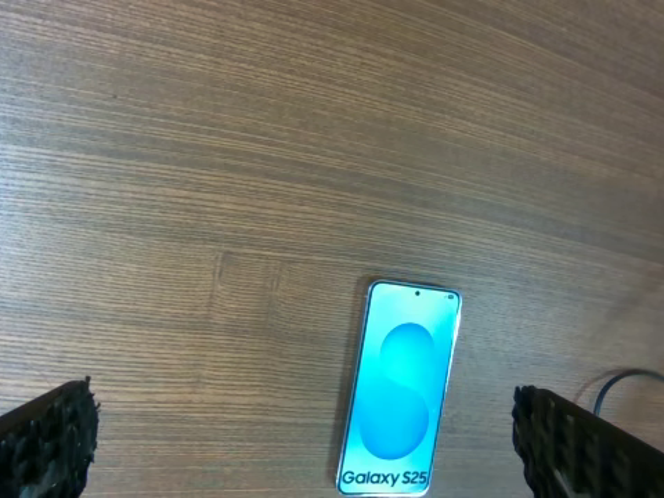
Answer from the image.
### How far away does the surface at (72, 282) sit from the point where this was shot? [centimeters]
Looks like 24 cm.

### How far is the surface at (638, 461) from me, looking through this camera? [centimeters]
7 cm.

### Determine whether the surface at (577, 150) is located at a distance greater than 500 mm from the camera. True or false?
False

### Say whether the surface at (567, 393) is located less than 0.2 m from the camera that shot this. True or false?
False

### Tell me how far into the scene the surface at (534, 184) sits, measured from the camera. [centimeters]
Roughly 35 cm.

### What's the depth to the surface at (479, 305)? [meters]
That's 0.33 m.

